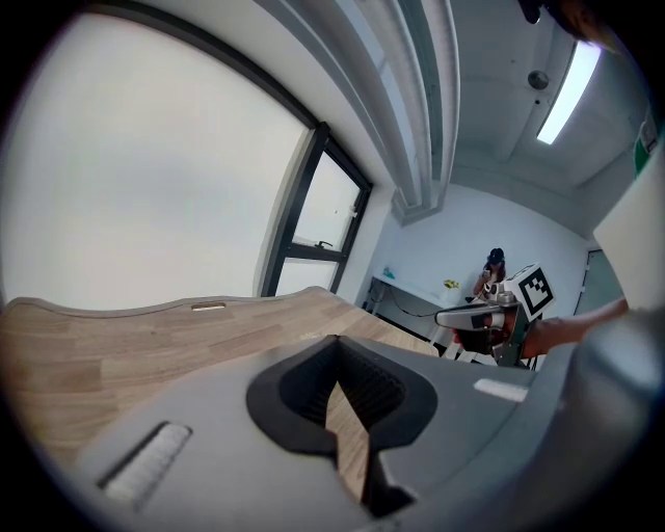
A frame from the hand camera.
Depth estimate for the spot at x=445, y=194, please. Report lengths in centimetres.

Maybe 158.7 centimetres.

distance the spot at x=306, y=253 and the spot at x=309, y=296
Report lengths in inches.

Approximately 18.7 inches.

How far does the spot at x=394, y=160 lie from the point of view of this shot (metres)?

Roughly 1.304 metres from the viewpoint.

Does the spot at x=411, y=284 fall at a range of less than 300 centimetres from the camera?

Yes.

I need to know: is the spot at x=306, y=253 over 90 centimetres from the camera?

Yes.

